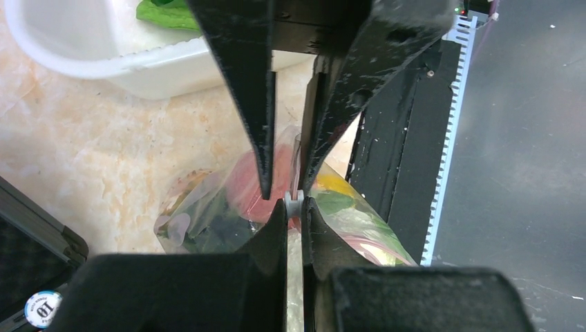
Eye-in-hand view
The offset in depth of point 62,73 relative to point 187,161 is -0.139 m.
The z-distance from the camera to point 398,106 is 0.415 m.
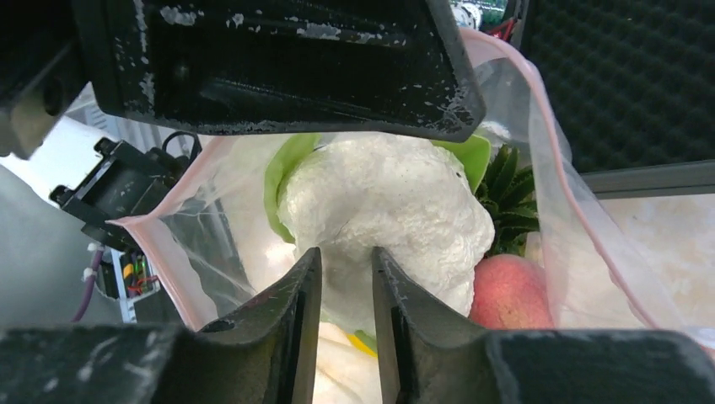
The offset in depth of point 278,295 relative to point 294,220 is -0.062 m.
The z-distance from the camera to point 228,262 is 0.391 m.
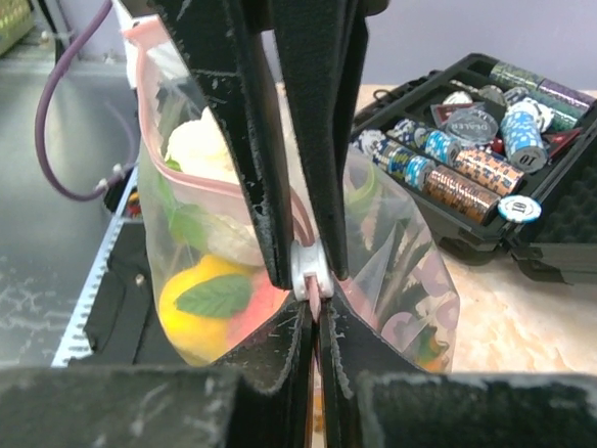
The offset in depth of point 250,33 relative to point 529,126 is -0.391 m.
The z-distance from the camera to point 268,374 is 0.072 m.
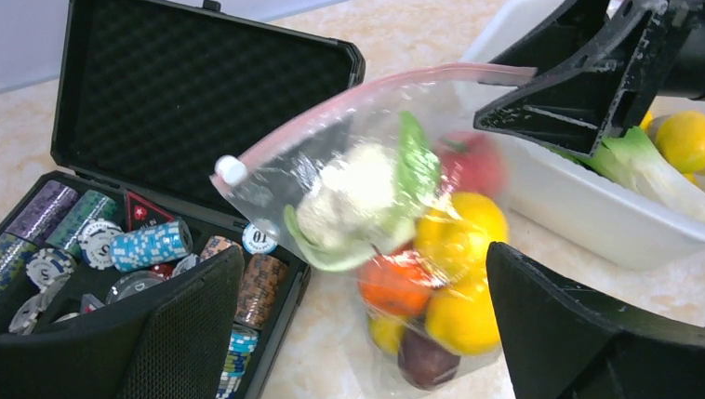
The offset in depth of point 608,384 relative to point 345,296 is -0.386 m.
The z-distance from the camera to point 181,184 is 0.470 m.
